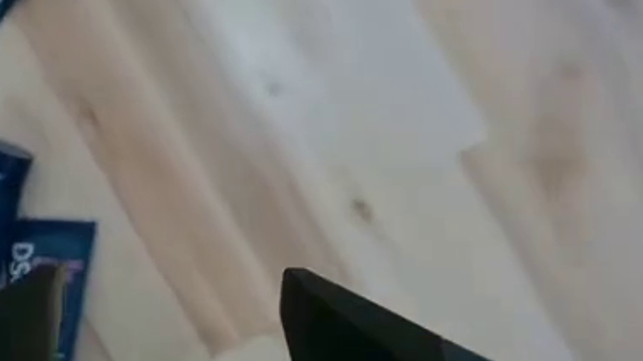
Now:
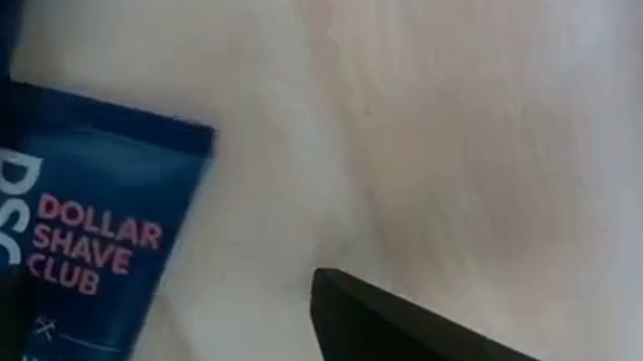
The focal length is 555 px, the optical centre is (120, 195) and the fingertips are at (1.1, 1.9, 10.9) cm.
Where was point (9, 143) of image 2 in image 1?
[19, 240]
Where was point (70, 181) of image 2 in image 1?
[46, 250]
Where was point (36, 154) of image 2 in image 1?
[31, 242]
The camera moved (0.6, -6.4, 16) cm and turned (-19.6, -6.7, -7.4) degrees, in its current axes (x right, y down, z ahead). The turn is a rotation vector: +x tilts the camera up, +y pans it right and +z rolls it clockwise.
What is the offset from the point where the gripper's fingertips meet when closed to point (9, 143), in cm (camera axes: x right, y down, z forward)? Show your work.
In image 1: (19, 240)
Lens distortion: small
Without the rotation = (19, 240) rotated by (19.6, 6.7, 7.4) degrees = (91, 38)
Disparity in y = 38 − 143 = -105 px
Pixels from centre = 38 − 195 = -157 px
Depth = (focal length × move down − pixels from centre × move ahead) / disparity = (555 × (-6.4) − (-157) × 16) / (-105) = (-3552 − (-2512)) / (-105) = -1040 / (-105) = 9.9 cm
Right of the camera = (x − centre x) × depth / focal length = (9 − 120) × 9.9 / 555 = -2.0 cm
Down from the camera = (y − centre y) × depth / focal length = (143 − 195) × 9.9 / 555 = -0.9 cm
Offset = (right, down, depth) − fingertips = (-2.0, -0.9, 9.9) − (1.1, 1.9, 10.9) = (-3.1, -2.8, -1.0) cm
Is that point where the fingertips would close? no
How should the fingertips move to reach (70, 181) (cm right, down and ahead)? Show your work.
In image 1: (46, 250)
Lens distortion: small
Without the rotation = (46, 250) rotated by (19.6, 6.7, 7.4) degrees = (117, 52)
Disparity in y = 52 − 181 = -129 px
Pixels from centre = 52 − 195 = -143 px
Depth = (focal length × move down − pixels from centre × move ahead) / disparity = (555 × (-6.4) − (-143) × 16) / (-129) = (-3552 − (-2288)) / (-129) = -1264 / (-129) = 9.8 cm
Right of the camera = (x − centre x) × depth / focal length = (70 − 120) × 9.8 / 555 = -0.9 cm
Down from the camera = (y − centre y) × depth / focal length = (181 − 195) × 9.8 / 555 = -0.2 cm
Offset = (right, down, depth) − fingertips = (-0.9, -0.2, 9.8) − (1.1, 1.9, 10.9) = (-2.0, -2.1, -1.1) cm
Is that point where the fingertips would close? no
